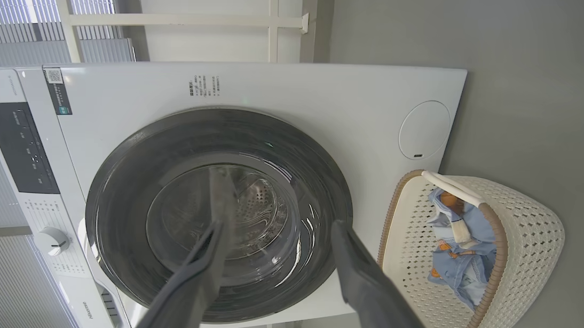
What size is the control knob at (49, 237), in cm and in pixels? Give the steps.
Real size ≈ 5.3 cm
Edge pixels: (43, 228), (60, 253)
Apparent size = √((60 - 43)² + (253 - 228)²) = 30 px
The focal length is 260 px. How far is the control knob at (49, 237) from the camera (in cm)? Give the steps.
Distance from the camera = focal length × real size / apparent size = 260 × 5.3 / 30 = 45.9 cm
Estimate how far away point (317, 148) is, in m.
0.403
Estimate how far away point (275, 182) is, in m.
0.465
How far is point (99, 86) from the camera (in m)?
0.370
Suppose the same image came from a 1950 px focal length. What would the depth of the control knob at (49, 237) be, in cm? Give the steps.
Distance from the camera = focal length × real size / apparent size = 1950 × 5.3 / 30 = 344.5 cm
